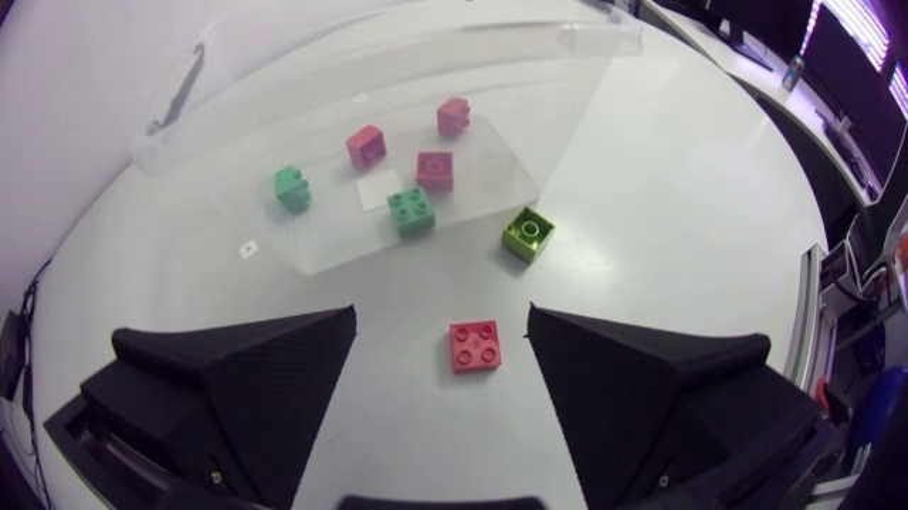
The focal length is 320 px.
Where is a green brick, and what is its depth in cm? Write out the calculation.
Position in the image: (412, 208)
Edge pixels: (394, 219), (429, 204)
Apparent size = √((429 - 394)² + (219 - 204)²) = 38 px
Physical size ≈ 2.8 cm
Depth = focal length · physical size / apparent size = 320 · 2.8 / 38 = 23.6 cm
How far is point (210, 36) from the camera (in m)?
0.17
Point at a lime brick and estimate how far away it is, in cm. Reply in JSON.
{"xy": [528, 233], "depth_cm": 25.5}
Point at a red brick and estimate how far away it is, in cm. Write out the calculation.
Position in the image: (477, 347)
Edge pixels: (450, 349), (498, 344)
Apparent size = √((498 - 450)² + (349 - 344)²) = 48 px
Physical size ≈ 3.2 cm
Depth = focal length · physical size / apparent size = 320 · 3.2 / 48 = 21.3 cm
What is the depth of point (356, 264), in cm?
25.7
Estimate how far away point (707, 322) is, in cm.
21.2
